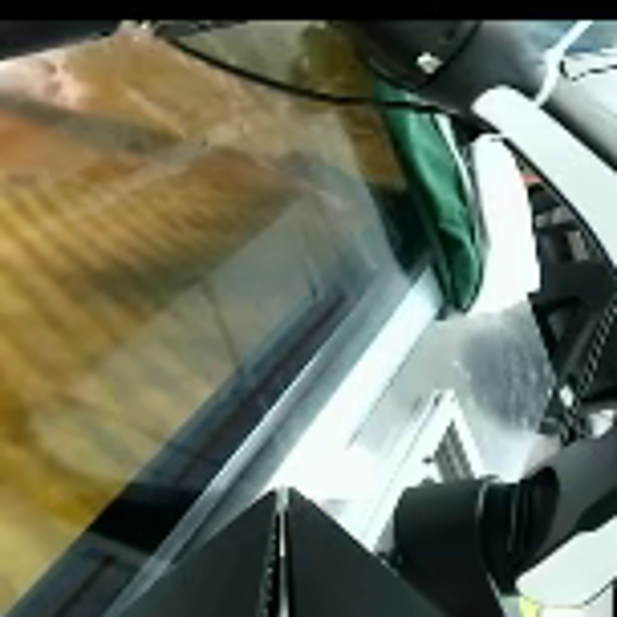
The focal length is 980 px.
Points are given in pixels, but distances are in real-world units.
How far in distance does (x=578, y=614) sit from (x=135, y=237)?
69.8cm

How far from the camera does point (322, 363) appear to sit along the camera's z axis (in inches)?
30.31

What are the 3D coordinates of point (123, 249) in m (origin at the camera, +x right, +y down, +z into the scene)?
(-0.112, -0.036, 0.594)

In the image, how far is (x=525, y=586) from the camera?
0.701 metres

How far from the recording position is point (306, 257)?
783 mm

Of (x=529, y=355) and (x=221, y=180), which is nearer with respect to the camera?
(x=221, y=180)

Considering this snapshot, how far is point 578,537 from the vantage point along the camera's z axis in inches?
26.35

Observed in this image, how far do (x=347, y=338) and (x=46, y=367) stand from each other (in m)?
0.340

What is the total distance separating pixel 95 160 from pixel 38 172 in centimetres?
5.1

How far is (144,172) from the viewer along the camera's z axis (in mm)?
626

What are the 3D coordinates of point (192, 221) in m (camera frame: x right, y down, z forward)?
(-0.078, -0.059, 0.662)

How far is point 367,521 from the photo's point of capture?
733 millimetres

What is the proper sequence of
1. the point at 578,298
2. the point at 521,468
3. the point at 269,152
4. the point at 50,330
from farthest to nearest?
the point at 578,298
the point at 521,468
the point at 269,152
the point at 50,330

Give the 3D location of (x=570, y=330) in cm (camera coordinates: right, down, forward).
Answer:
(50.4, 4.4, 189.9)

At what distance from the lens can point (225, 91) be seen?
0.727 m

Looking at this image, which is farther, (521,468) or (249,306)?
(521,468)

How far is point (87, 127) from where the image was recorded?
23.13 inches

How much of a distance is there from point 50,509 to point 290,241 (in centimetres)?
33.1

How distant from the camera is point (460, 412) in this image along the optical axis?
926 millimetres

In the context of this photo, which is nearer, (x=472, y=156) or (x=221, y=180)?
(x=221, y=180)

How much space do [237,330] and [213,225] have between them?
7.5 centimetres

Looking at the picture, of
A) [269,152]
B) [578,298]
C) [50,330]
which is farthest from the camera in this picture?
[578,298]

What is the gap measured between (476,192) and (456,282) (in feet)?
0.295
